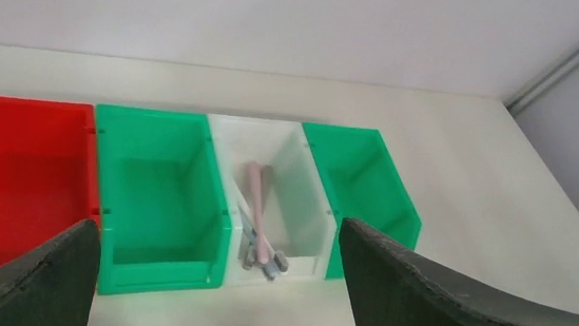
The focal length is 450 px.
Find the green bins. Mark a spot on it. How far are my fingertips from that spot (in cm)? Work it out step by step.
Where the fingertips would meet: pixel (220, 227), depth ≈ 14.9 cm
Green bins: pixel (160, 205), depth ≈ 50.6 cm
Ahead = object depth - fingertip depth = 50.6 - 14.9 = 35.7 cm
Right of the fingertips ≈ -7.0 cm
Down from the fingertips ≈ 1.7 cm
Straight-line distance = √(ahead² + right² + down²) = √(35.7² + (-7.0)² + 1.7²) = 36.4 cm
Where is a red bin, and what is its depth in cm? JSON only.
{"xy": [18, 184], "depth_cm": 46.1}
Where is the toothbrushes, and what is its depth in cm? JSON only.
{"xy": [257, 205], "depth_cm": 50.5}
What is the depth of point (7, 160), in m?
0.47
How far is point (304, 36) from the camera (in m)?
0.66
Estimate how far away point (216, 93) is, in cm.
64.3
